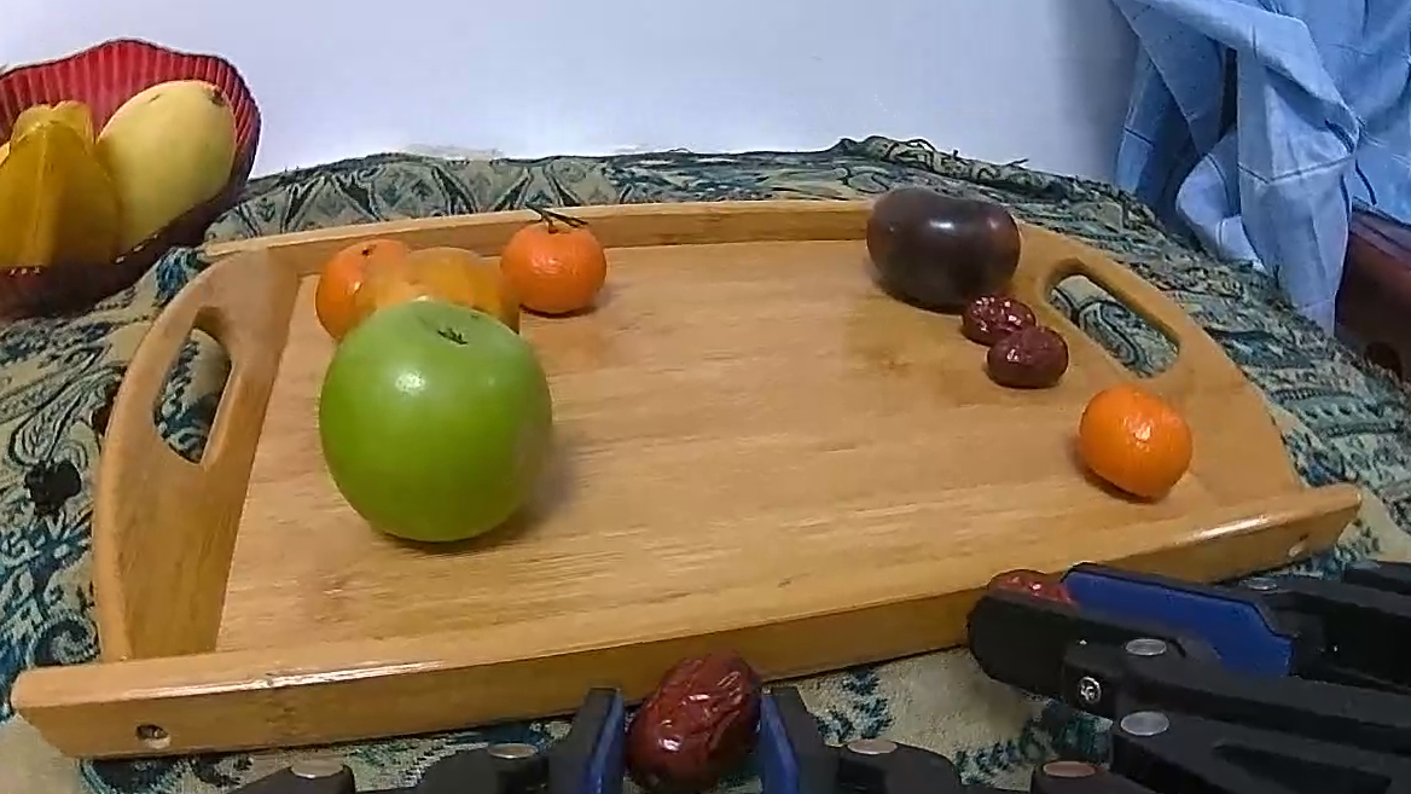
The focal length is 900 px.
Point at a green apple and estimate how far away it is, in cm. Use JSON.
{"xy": [435, 407], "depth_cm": 20.3}
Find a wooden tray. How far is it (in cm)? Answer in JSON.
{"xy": [791, 474], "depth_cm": 26.7}
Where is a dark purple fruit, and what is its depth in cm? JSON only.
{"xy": [939, 250], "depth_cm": 34.6}
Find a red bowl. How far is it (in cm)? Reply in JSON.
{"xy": [112, 70], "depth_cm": 45.6}
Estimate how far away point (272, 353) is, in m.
0.304
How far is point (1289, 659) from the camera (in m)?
0.148
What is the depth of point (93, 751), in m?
0.167
